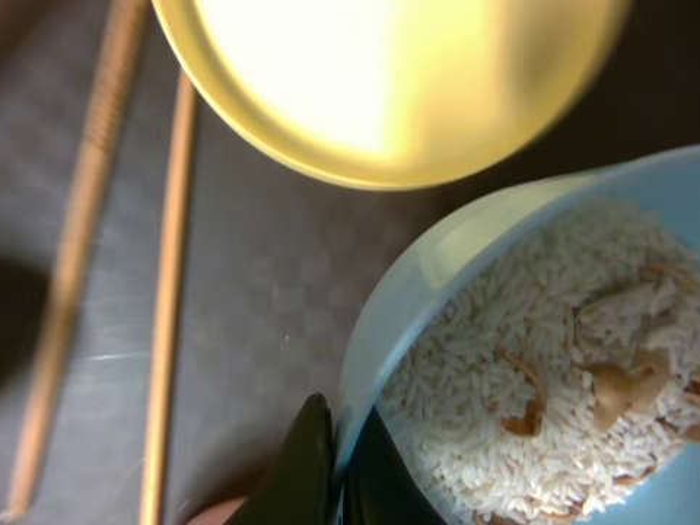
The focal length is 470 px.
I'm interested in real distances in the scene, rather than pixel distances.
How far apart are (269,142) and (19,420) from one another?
0.16m

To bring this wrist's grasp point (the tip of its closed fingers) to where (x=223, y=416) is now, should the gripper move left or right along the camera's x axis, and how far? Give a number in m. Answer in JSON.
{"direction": "left", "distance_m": 0.053}

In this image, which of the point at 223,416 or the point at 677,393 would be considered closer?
the point at 677,393

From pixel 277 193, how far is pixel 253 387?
8.6 cm

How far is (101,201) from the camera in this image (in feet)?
0.62

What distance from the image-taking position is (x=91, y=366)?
7.80 inches

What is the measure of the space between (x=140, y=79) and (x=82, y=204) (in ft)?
0.18

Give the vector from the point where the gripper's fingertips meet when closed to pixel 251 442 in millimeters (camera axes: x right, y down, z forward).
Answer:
(-41, 47, 117)

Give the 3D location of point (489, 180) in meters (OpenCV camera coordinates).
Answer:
(0.061, -0.036, 0.211)

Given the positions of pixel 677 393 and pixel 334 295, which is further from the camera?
pixel 334 295

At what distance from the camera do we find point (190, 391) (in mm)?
205

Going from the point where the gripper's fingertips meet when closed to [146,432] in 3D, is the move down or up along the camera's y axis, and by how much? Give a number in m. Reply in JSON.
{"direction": "down", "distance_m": 0.041}

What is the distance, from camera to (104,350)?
7.80 inches

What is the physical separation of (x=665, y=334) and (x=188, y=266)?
0.561ft

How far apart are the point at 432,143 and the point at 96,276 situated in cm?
15.2

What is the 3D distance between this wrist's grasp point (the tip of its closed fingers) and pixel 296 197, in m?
0.12

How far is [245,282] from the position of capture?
0.665 ft

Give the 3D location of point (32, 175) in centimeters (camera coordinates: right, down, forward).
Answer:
(-12.8, -3.5, 18.5)

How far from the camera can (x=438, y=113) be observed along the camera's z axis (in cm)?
20.0

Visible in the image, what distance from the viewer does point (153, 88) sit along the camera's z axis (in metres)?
0.19

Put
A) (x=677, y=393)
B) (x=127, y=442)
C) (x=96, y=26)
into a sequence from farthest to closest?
(x=127, y=442)
(x=96, y=26)
(x=677, y=393)

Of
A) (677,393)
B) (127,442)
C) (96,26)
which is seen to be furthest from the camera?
(127,442)

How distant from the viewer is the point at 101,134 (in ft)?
0.61

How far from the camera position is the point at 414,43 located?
19.6 centimetres

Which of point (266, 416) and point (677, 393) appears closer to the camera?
point (677, 393)

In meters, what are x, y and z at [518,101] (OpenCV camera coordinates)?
(0.071, -0.068, 0.201)

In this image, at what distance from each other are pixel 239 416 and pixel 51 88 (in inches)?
6.18
